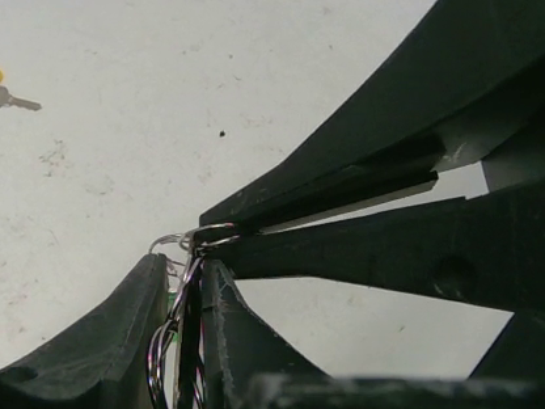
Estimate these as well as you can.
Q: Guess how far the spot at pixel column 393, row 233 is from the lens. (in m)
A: 0.110 metres
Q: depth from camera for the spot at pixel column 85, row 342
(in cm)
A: 8.5 centimetres
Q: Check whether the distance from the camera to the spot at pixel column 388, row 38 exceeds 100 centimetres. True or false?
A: False
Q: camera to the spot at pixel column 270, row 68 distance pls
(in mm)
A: 561 millimetres
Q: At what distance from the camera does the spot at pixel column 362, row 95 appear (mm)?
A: 112 millimetres
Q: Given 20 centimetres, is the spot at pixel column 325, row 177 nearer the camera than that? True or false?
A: True
